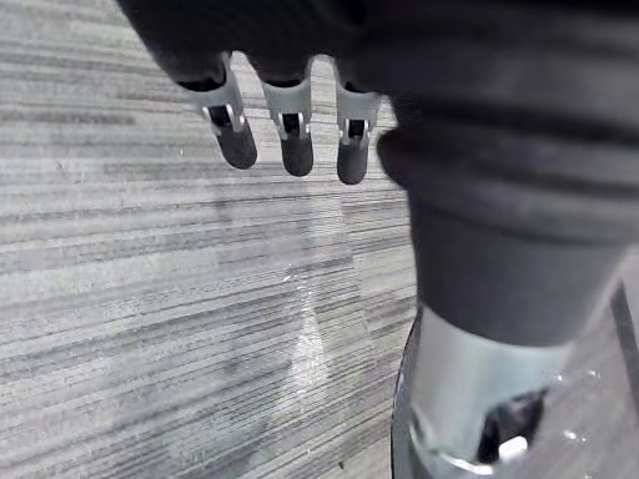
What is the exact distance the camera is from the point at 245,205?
0.53m

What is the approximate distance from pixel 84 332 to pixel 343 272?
0.33 meters

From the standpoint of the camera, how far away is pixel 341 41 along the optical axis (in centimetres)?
6.4

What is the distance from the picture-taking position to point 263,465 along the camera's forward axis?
0.49 m

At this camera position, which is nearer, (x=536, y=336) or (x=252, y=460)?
(x=536, y=336)

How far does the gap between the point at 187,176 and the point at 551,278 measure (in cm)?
48.9

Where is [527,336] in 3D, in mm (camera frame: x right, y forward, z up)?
(41, 70, -19)

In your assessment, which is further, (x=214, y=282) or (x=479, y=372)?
(x=214, y=282)

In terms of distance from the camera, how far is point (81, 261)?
431 millimetres

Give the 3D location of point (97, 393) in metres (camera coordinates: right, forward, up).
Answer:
(-0.234, 0.421, -0.164)

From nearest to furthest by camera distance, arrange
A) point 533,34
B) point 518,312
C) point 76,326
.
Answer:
1. point 533,34
2. point 518,312
3. point 76,326

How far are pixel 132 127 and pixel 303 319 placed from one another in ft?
1.08

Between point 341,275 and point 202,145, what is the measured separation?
269mm

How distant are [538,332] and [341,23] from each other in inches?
2.59

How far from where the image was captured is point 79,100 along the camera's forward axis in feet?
1.48

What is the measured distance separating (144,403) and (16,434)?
11.0 cm

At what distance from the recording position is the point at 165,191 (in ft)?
1.58

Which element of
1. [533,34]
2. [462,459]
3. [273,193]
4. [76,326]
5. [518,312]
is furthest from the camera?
[273,193]

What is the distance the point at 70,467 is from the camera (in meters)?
0.40

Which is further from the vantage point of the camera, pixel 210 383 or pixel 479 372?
pixel 210 383

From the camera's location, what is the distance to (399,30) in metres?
0.05

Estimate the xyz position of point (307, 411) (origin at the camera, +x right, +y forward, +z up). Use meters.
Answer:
(-0.016, 0.527, -0.240)

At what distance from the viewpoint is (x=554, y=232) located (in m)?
0.05
